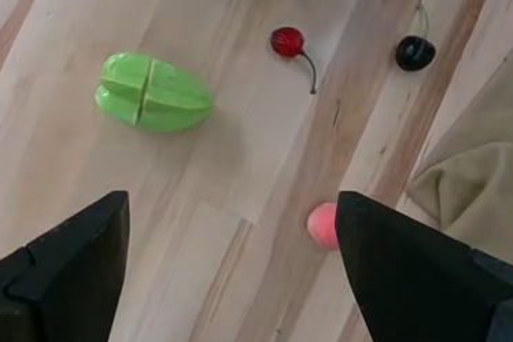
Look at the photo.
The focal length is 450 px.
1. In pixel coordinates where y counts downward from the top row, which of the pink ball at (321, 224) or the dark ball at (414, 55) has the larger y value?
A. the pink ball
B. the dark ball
A. the pink ball
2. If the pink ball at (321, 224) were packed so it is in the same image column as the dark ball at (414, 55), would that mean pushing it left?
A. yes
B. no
B. no
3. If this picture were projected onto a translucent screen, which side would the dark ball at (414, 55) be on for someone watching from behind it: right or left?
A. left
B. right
A. left
